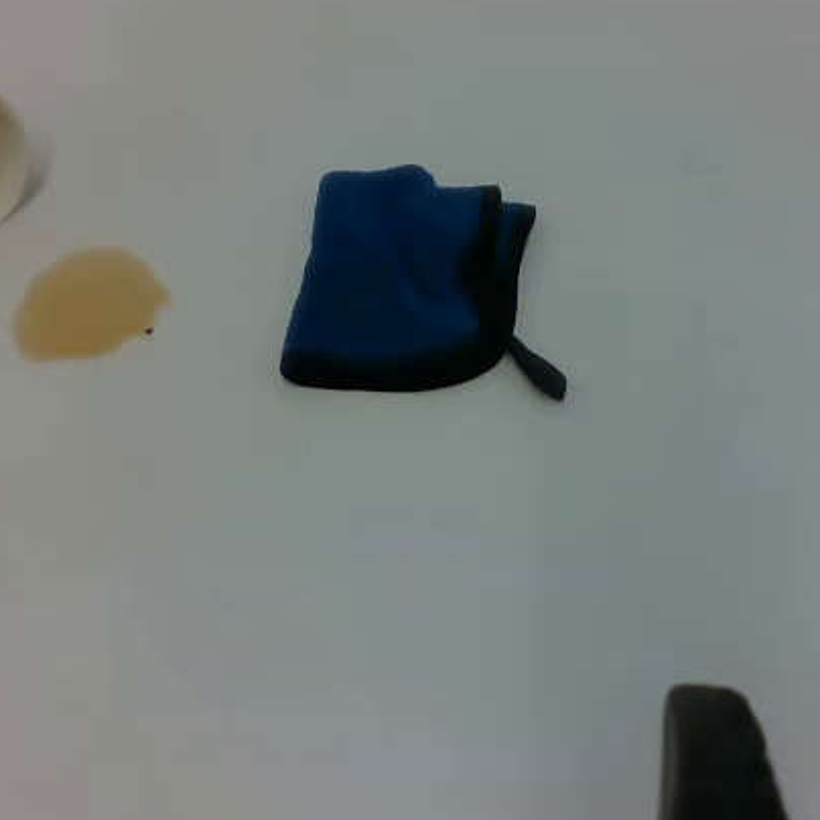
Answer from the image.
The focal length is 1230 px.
Set the gripper width for the stain at column 98, row 297: how wide is it? Roughly is fine.
7 cm
